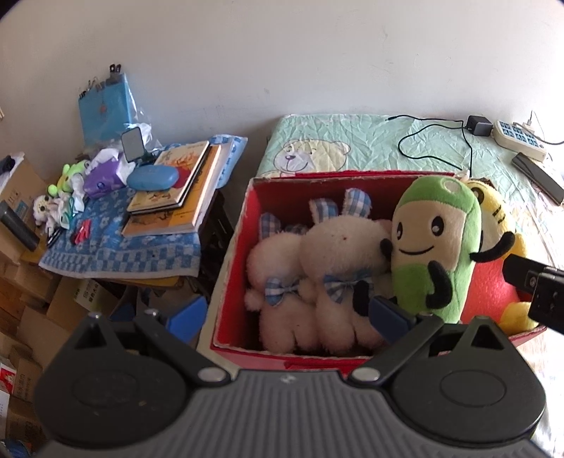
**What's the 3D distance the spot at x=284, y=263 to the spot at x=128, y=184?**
about 45.9 cm

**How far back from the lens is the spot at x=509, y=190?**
about 39.0 cm

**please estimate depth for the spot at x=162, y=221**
about 46.0 cm

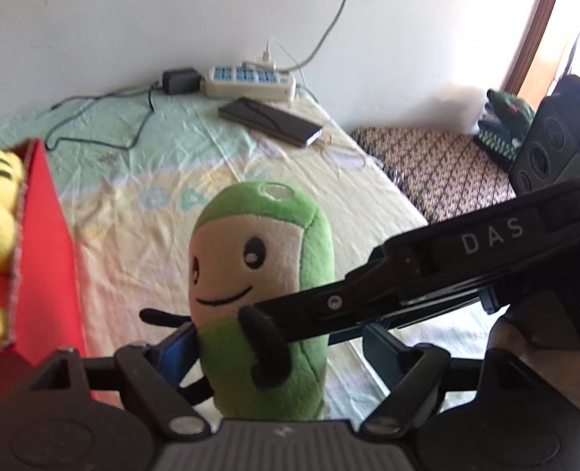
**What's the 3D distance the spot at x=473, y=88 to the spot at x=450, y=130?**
about 18.1 cm

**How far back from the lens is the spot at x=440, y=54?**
about 80.2 cm

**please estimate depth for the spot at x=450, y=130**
about 105.9 cm

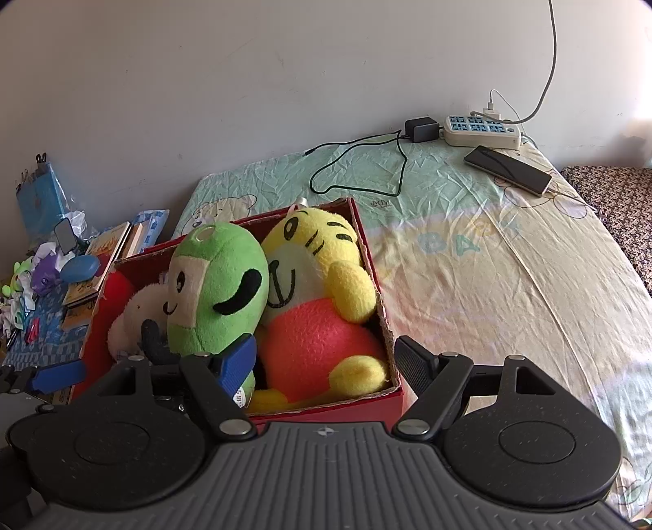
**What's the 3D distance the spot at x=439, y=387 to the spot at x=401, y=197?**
about 43.5 cm

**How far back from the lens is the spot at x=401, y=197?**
about 47.3 cm

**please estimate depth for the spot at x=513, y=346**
about 27.7 cm

